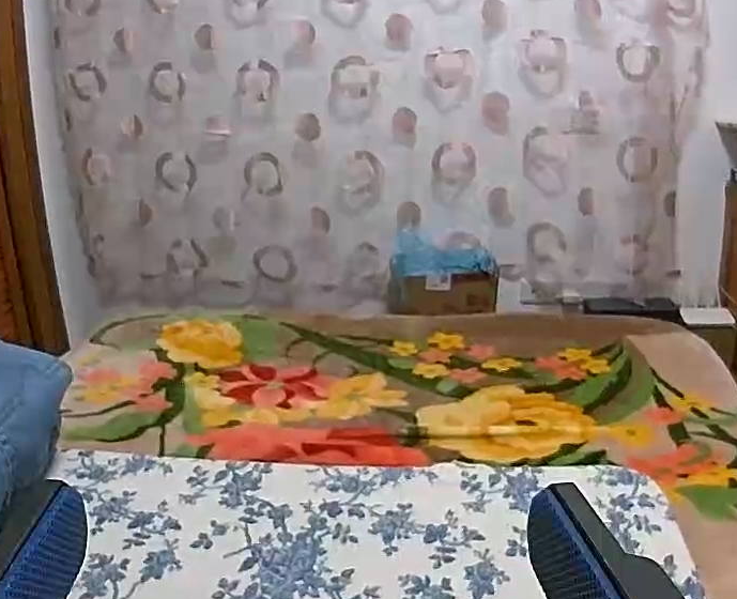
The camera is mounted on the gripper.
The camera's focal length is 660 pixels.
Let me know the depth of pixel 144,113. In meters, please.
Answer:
2.05 m
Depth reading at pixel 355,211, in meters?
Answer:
2.10 m
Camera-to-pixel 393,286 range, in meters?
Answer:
2.08 m
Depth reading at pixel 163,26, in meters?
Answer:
1.96 m
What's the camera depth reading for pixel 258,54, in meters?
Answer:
1.98 m
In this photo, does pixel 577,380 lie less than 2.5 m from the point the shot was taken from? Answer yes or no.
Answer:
yes
